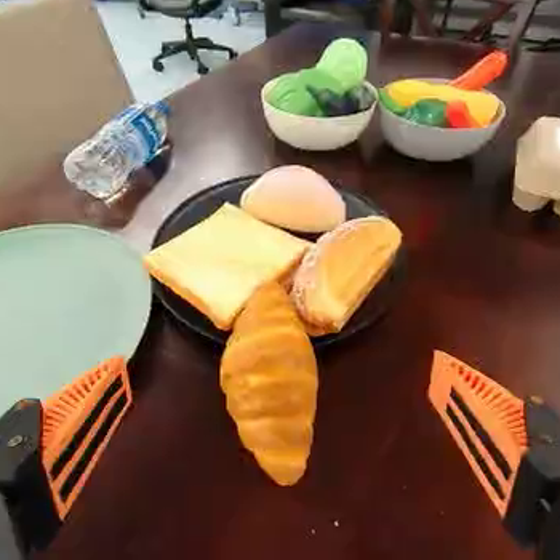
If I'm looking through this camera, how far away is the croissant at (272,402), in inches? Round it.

10 in

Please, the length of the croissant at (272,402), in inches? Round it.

5 in

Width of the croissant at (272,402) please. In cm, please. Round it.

6 cm

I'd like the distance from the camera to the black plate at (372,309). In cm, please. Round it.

34 cm

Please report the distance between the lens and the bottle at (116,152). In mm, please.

469 mm

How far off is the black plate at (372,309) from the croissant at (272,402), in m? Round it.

0.14 m

